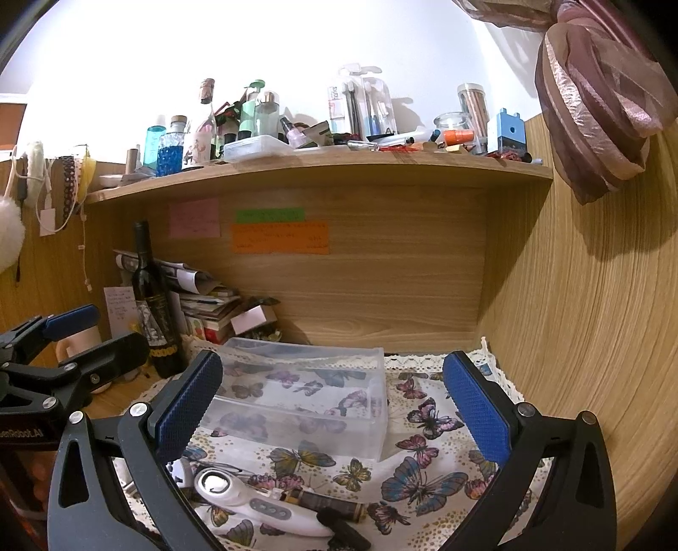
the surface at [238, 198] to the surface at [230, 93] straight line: 0.271 meters
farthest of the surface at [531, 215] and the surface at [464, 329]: The surface at [464, 329]
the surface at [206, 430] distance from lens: 0.292 meters
